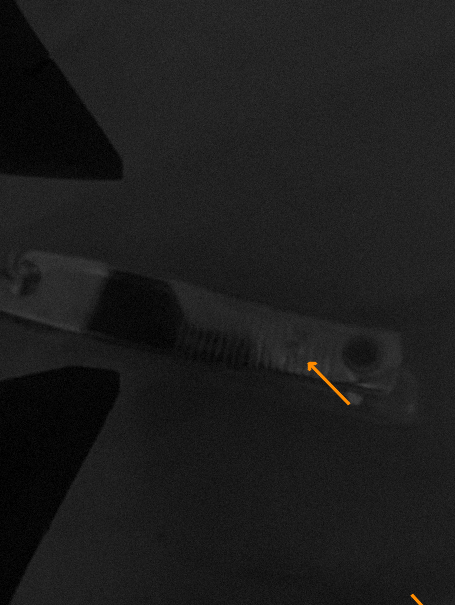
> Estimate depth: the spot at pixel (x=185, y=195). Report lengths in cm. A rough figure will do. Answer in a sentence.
The distance from the camera to the spot at pixel (x=185, y=195) comes out to 13 centimeters.
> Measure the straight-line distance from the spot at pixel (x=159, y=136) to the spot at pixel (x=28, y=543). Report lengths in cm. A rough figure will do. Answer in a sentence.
The spot at pixel (x=28, y=543) lies at a distance from the spot at pixel (x=159, y=136) of about 9 centimeters.
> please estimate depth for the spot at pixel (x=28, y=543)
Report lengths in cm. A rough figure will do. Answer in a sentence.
The spot at pixel (x=28, y=543) sits 8 centimeters from the camera.
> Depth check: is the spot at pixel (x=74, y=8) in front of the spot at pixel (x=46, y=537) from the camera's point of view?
No
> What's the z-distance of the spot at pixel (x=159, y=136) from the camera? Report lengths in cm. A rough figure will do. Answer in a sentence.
The distance between the lens and the spot at pixel (x=159, y=136) is 14 centimeters.
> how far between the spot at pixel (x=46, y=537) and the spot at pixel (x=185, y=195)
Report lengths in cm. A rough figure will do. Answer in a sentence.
In the real scene, the spot at pixel (x=46, y=537) and the spot at pixel (x=185, y=195) are separated by 8 centimeters, point to point.
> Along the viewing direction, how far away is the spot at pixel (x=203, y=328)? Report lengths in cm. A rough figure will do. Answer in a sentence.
The camera sees the spot at pixel (x=203, y=328) at a depth of 11 centimeters.
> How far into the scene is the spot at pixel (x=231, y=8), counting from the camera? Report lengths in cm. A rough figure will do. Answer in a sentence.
Relative to the camera, the spot at pixel (x=231, y=8) sits at a depth of 14 centimeters.
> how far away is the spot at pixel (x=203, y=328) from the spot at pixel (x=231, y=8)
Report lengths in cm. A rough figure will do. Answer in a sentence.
The spot at pixel (x=231, y=8) and the spot at pixel (x=203, y=328) are 8 centimeters apart.
